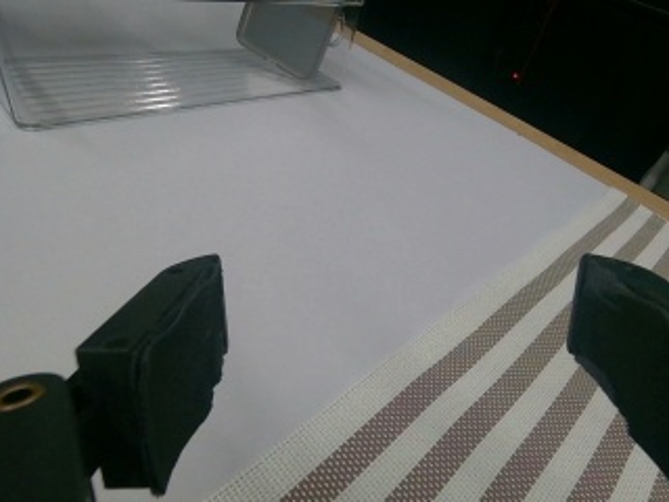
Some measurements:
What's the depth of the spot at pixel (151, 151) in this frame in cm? approx. 27.2 cm
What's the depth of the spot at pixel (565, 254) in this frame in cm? approx. 28.0 cm
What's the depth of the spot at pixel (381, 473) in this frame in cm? approx. 15.5 cm
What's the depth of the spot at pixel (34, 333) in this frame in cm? approx. 17.0 cm
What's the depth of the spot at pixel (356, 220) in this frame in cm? approx. 26.3 cm
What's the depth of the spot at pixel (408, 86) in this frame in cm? approx. 44.9 cm
